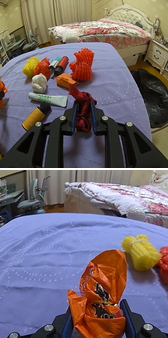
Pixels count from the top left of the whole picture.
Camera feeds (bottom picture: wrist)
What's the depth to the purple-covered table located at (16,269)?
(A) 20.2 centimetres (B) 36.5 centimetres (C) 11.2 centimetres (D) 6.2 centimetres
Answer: A
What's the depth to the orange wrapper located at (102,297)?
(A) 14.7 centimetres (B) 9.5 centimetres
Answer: B
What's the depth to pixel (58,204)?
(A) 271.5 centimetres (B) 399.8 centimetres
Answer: A
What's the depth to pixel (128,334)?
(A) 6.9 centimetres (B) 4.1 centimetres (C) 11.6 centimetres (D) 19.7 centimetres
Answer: A
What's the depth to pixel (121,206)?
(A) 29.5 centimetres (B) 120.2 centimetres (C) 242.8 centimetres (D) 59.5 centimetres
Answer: D
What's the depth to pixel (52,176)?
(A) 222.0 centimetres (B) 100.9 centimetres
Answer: A
